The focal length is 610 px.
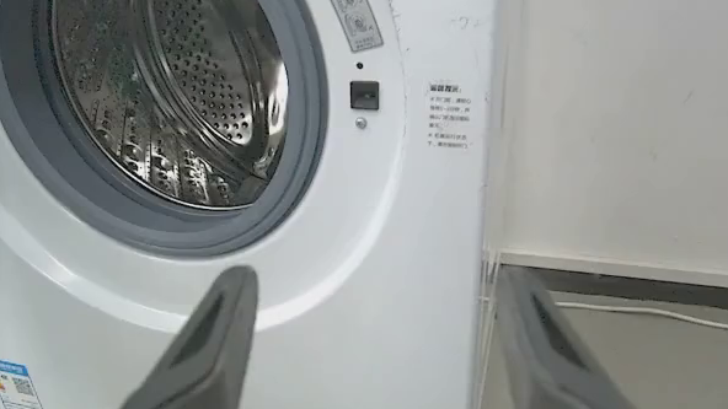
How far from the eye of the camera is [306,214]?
0.523 meters

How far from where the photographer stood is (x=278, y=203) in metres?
0.527

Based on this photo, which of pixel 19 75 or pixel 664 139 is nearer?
pixel 19 75

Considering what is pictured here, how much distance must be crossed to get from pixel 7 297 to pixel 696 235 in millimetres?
960

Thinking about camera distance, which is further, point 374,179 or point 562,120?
point 562,120

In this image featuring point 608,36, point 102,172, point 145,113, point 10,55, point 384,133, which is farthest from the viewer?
point 608,36

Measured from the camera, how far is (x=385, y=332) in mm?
527

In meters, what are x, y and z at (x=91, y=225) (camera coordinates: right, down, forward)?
(-0.272, 0.021, 0.601)

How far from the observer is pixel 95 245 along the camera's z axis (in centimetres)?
60.9

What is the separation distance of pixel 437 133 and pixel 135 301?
0.373m

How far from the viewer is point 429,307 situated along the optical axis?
502mm

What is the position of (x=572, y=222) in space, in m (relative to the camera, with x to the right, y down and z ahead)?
(0.340, 0.030, 0.995)

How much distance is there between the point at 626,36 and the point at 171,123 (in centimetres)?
63.7

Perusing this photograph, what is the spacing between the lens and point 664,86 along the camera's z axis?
87.6 centimetres

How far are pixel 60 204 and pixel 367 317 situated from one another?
0.329m

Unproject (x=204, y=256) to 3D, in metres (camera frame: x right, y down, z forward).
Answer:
(-0.152, 0.049, 0.575)

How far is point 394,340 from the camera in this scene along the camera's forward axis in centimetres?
52.8

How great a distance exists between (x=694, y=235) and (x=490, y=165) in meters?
0.662

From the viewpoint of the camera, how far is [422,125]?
1.448 feet

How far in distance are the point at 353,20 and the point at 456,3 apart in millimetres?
80

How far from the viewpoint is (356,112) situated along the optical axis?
0.473 meters

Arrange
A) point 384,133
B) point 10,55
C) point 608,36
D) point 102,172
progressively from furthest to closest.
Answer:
point 608,36, point 102,172, point 10,55, point 384,133

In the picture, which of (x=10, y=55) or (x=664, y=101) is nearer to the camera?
(x=10, y=55)
